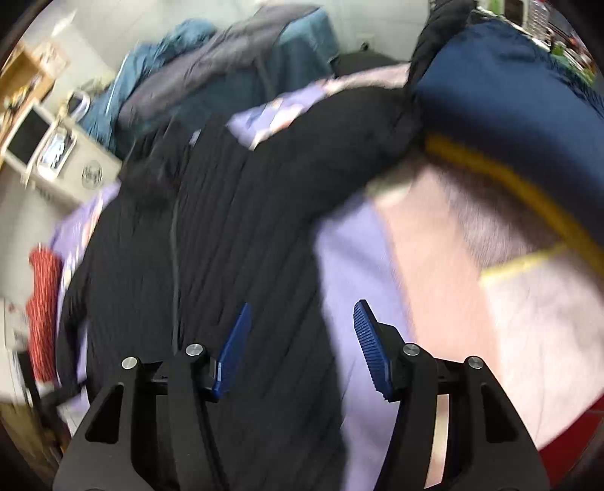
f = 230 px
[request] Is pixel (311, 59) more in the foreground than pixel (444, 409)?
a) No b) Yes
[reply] a)
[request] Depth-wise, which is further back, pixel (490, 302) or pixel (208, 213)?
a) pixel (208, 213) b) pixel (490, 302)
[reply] a)
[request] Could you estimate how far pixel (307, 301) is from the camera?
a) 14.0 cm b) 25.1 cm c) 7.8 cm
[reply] b)
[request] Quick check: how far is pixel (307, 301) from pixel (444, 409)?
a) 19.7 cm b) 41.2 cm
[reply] a)
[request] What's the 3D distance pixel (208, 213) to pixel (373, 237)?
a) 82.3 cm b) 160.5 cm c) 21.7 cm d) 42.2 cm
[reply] c)
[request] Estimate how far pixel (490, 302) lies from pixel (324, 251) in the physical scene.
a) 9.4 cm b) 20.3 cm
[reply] b)
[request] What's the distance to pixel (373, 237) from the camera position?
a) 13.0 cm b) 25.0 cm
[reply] b)
